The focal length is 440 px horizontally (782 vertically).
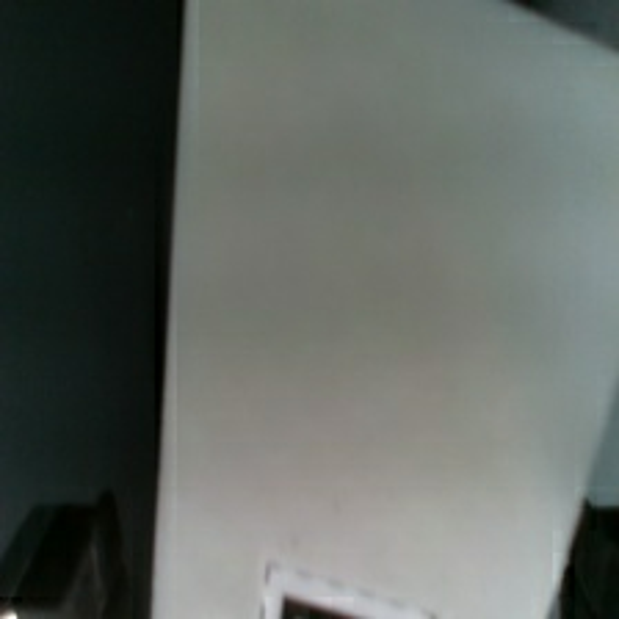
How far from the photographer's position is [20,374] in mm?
98

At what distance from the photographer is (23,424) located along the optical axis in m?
0.100

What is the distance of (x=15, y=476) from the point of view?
0.103m

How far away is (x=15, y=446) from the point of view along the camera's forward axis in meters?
0.102
